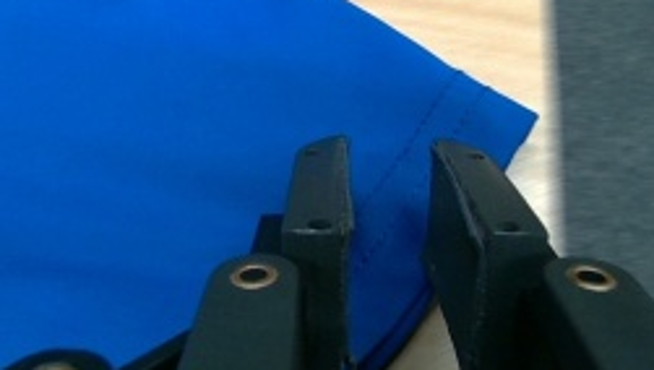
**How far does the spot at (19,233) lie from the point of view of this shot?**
The spot at (19,233) sits about 9.4 centimeters away.

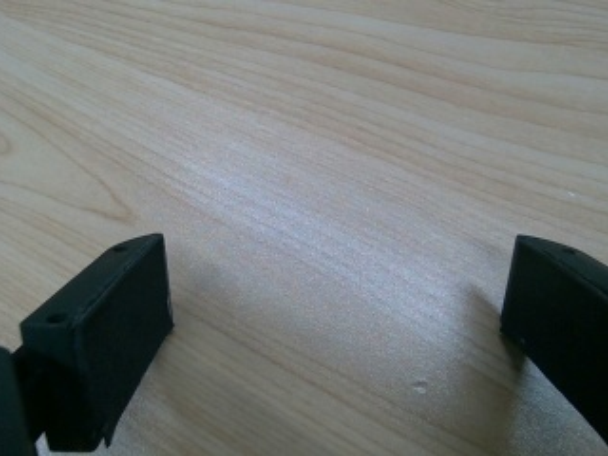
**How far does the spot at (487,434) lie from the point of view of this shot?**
The spot at (487,434) sits about 9.1 centimeters away.

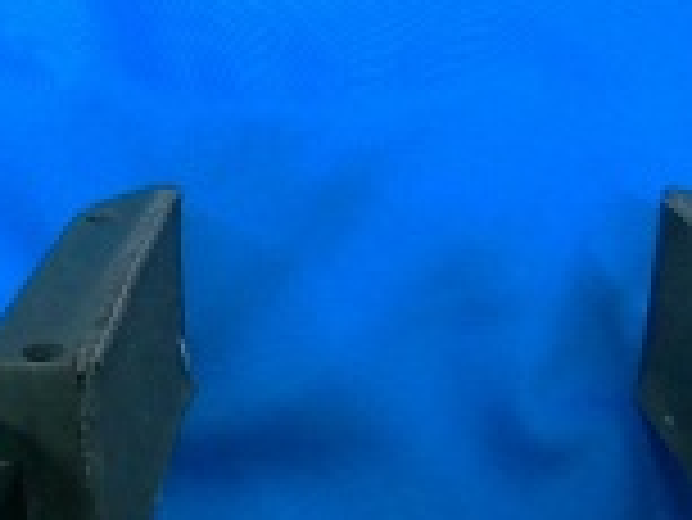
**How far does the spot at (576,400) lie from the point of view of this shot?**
The spot at (576,400) sits about 11.4 centimeters away.

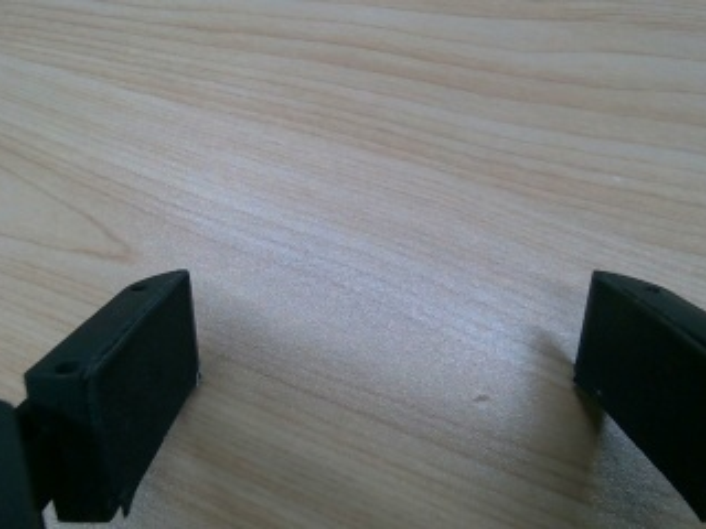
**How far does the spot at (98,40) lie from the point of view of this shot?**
The spot at (98,40) sits about 15.0 centimeters away.

